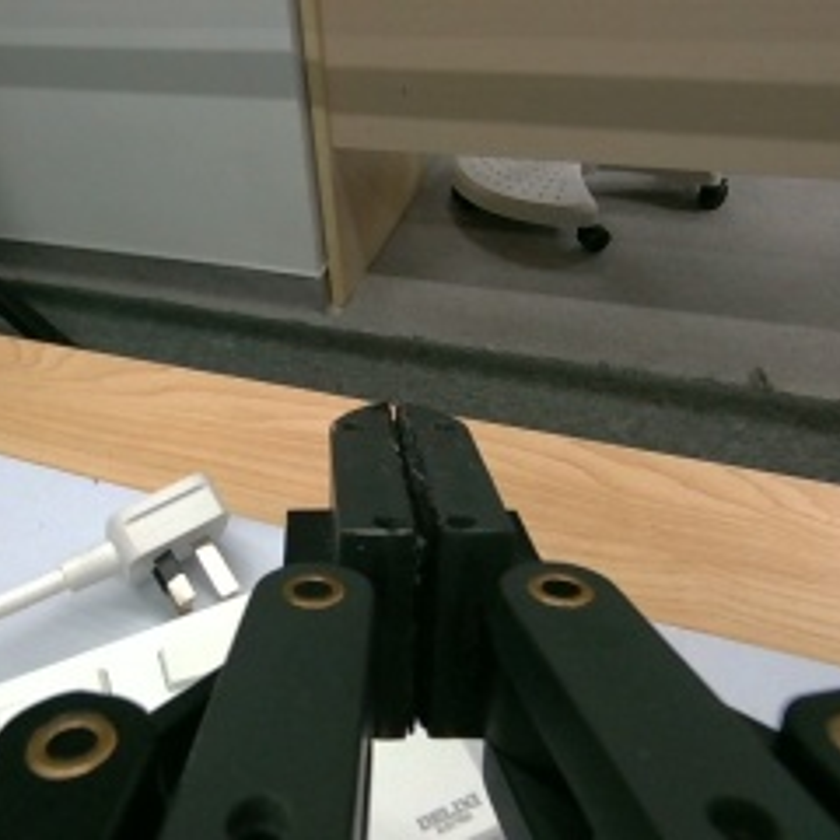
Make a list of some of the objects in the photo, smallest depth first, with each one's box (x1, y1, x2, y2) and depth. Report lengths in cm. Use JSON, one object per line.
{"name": "white power plug", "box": [63, 472, 238, 612], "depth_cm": 23.2}
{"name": "white office chair base", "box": [452, 158, 728, 252], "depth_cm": 159.7}

